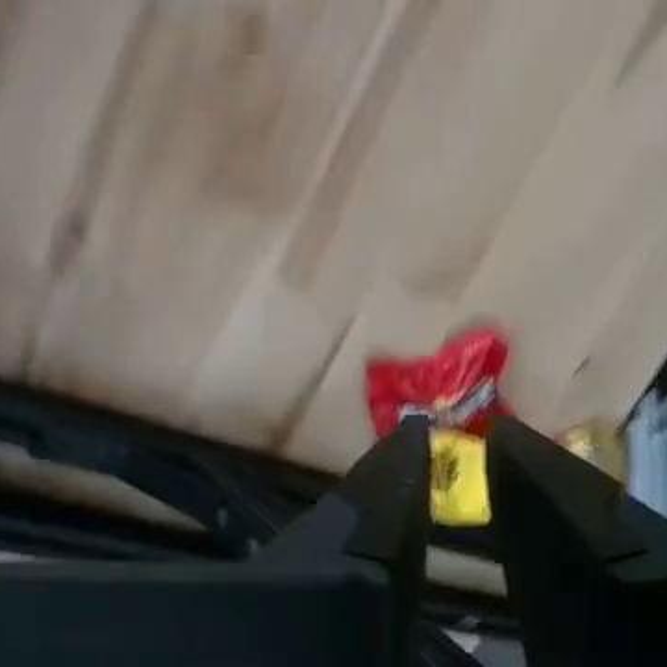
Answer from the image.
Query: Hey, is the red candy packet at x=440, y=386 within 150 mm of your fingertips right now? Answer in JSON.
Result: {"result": false}
